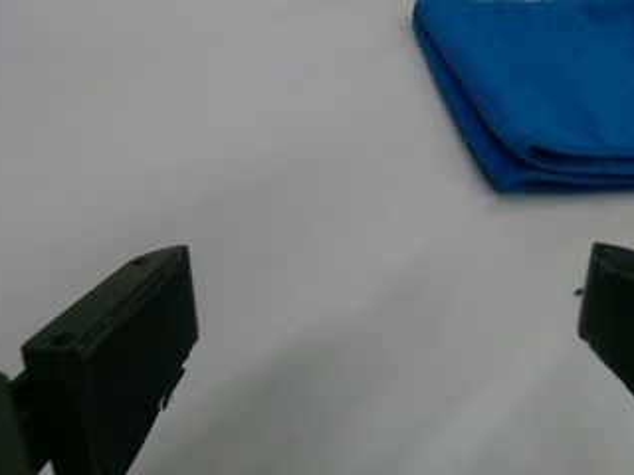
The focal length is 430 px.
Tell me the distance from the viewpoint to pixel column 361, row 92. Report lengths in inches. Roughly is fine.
9 in
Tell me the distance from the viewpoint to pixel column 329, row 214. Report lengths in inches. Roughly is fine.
7 in
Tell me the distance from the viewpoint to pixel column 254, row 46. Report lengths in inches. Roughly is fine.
9 in
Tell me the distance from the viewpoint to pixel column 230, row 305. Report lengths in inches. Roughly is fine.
6 in
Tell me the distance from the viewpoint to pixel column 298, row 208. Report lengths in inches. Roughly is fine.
7 in
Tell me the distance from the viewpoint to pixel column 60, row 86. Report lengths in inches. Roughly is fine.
8 in
